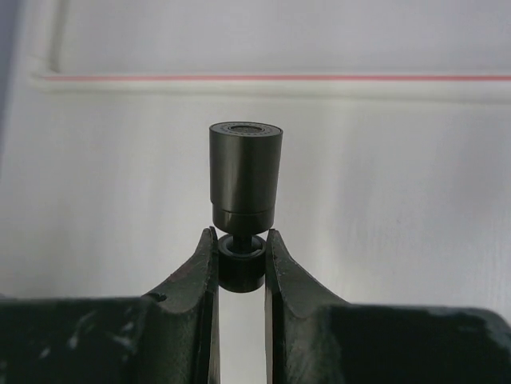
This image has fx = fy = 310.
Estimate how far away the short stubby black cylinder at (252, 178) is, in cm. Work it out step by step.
Actual span: about 2.6 cm
Opposite edges: (210, 178), (277, 178)
Span in the image = 277 - 210 = 67 px
Depth = focal length * actual span / span in the image = 310 * 2.6 / 67 = 12.0 cm
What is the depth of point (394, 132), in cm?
29.1
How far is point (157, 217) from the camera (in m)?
0.40
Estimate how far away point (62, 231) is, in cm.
46.7
